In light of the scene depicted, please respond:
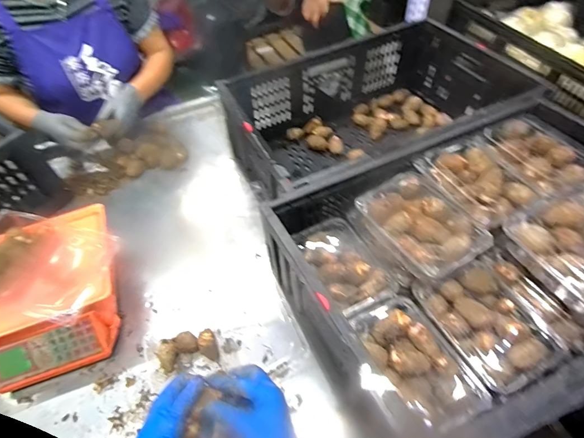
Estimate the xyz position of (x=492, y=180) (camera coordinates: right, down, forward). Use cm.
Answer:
(31.5, -6.1, 57.3)

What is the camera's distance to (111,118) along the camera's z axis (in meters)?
0.837

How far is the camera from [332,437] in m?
0.578

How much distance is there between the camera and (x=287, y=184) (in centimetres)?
57.8

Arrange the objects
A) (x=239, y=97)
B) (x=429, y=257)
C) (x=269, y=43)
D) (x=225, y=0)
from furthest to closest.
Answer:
(x=269, y=43), (x=225, y=0), (x=239, y=97), (x=429, y=257)

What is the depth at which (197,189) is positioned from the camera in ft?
2.937

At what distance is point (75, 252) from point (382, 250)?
549mm

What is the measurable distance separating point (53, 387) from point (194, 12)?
2442mm

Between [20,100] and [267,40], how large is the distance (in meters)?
2.077

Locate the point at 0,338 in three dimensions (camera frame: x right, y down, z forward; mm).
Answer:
(-487, 199, 542)

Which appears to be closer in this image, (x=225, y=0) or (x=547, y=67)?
(x=547, y=67)

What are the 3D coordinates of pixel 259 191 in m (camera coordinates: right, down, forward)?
(-0.076, -0.062, 0.783)

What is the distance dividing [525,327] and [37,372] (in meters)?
0.774

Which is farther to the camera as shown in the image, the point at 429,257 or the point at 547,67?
the point at 547,67

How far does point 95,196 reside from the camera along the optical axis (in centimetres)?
85.1

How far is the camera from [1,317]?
54.2 centimetres

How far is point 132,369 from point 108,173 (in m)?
0.518

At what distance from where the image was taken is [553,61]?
2.891ft

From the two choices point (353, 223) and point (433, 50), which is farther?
point (433, 50)

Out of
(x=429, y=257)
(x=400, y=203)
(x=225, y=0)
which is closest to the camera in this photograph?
(x=429, y=257)

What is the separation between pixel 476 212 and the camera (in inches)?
22.04

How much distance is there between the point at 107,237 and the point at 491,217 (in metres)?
0.660

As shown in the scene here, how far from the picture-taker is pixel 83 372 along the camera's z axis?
60.2 cm
